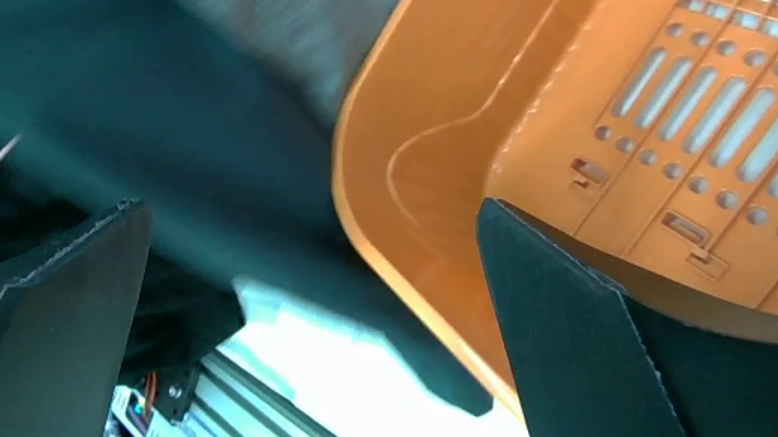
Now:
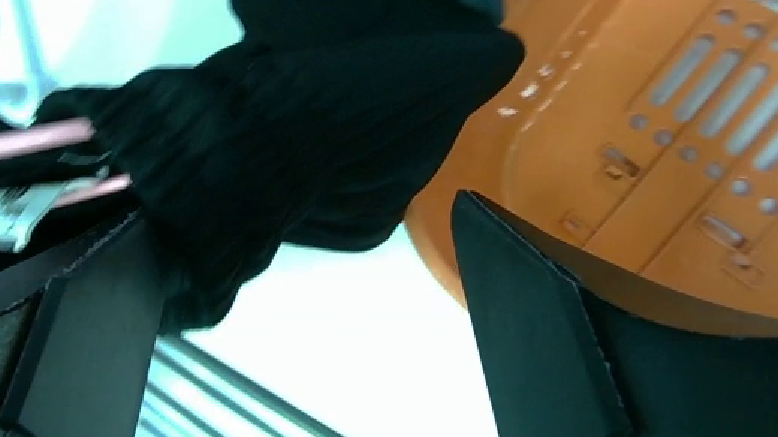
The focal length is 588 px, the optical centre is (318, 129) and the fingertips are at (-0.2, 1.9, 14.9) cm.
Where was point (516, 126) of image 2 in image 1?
[496, 147]
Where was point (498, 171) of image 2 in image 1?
[482, 188]
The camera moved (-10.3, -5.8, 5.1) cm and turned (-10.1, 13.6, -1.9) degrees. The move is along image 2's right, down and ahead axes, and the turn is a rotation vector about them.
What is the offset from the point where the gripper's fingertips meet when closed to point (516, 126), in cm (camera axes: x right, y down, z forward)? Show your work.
In image 1: (496, 147)
Lens distortion: small
With the camera's turn undone = (496, 147) rotated by (10.1, -13.6, 1.9) degrees = (353, 47)
Disparity in x = 353 - 516 = -163 px
Pixels from centre = 353 - 318 = 35 px
Depth = (focal length × move right - pixels from centre × move ahead) / disparity = (588 × (-10.3) - 35 × 5.1) / (-163) = (-6056.4 - 178.5) / (-163) = -6234.9 / (-163) = 38.3 cm
Right of the camera = (x - centre x) × depth / focal length = (516 - 318) × 38.3 / 588 = 12.9 cm
Down from the camera = (y - centre y) × depth / focal length = (126 - 129) × 38.3 / 588 = -0.2 cm
From the fingertips = (right, down, depth) - fingertips = (12.9, -0.2, 38.3) - (-0.2, 1.9, 14.9) = (13.1, -2.1, 23.4) cm
Between the fingers? no
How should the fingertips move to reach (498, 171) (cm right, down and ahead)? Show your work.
In image 1: (482, 188)
Lens distortion: small
With the camera's turn undone = (482, 188) rotated by (10.1, -13.6, 1.9) degrees = (338, 86)
Disparity in x = 338 - 498 = -160 px
Pixels from centre = 338 - 318 = 20 px
Depth = (focal length × move right - pixels from centre × move ahead) / disparity = (588 × (-10.3) - 20 × 5.1) / (-160) = (-6056.4 - 102) / (-160) = -6158.4 / (-160) = 38.5 cm
Right of the camera = (x - centre x) × depth / focal length = (498 - 318) × 38.5 / 588 = 11.8 cm
Down from the camera = (y - centre y) × depth / focal length = (171 - 129) × 38.5 / 588 = 2.8 cm
From the fingertips = (right, down, depth) - fingertips = (11.8, 2.8, 38.5) - (-0.2, 1.9, 14.9) = (12.0, 0.9, 23.6) cm
Between the fingers? no
